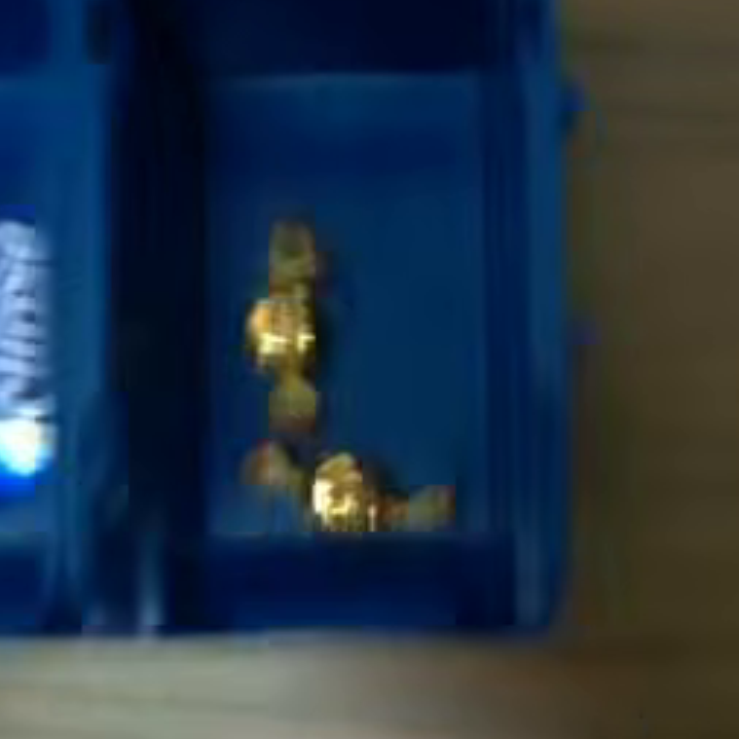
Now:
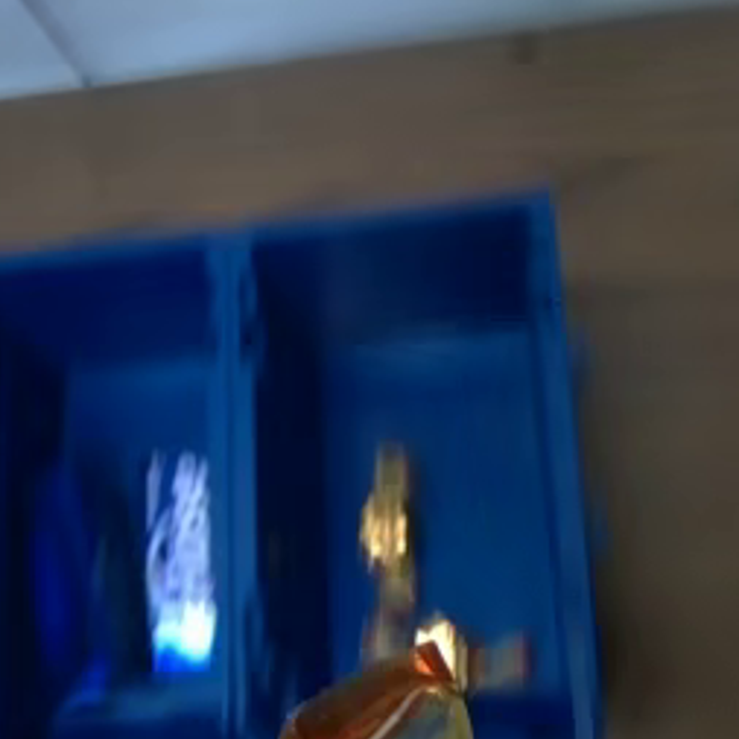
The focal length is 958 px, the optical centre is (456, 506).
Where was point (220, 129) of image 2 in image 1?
out of view
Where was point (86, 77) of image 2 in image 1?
out of view
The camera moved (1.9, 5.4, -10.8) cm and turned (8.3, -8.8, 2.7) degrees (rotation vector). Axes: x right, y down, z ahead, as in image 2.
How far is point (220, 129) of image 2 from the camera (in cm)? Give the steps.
In image 1: out of view, so can't triangulate
Depth by eye ~ 37.7 cm
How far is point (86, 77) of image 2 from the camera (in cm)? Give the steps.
In image 1: out of view, so can't triangulate
Depth by eye ~ 38.3 cm
